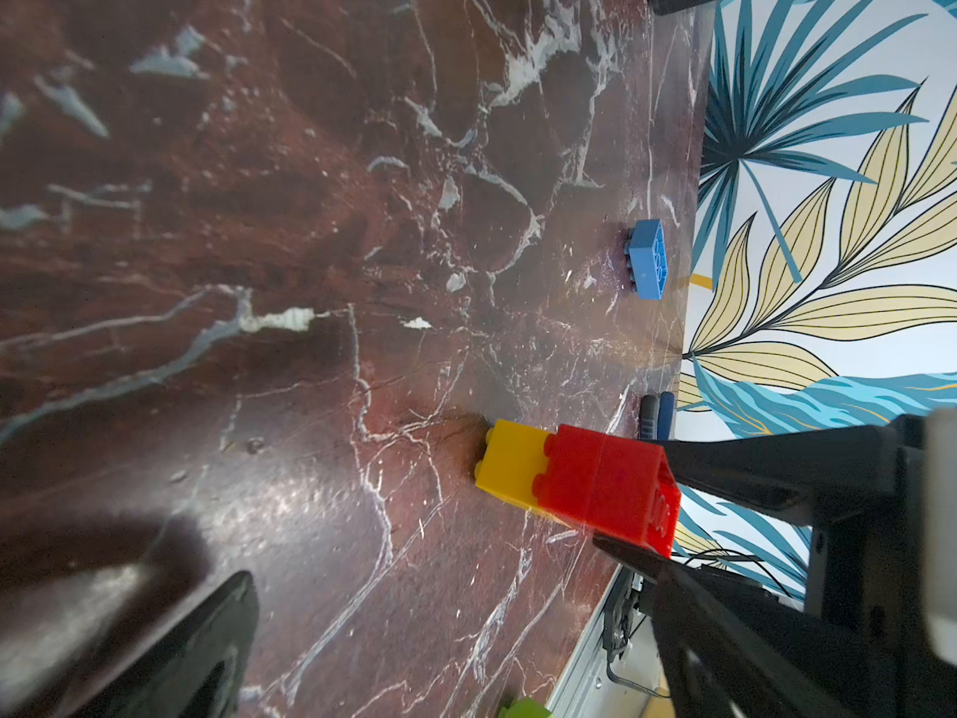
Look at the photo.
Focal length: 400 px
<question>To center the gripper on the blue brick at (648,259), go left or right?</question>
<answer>I'd say right.</answer>
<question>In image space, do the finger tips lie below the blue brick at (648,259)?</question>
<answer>Yes.</answer>
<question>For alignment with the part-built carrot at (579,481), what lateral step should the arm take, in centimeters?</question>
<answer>Should be 4.5 centimeters right.</answer>
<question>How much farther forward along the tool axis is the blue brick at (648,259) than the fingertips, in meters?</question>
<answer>About 0.281 meters.</answer>
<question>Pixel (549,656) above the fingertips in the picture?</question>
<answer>No.</answer>
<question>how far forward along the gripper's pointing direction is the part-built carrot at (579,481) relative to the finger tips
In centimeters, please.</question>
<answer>Close to 5.1 centimeters.</answer>
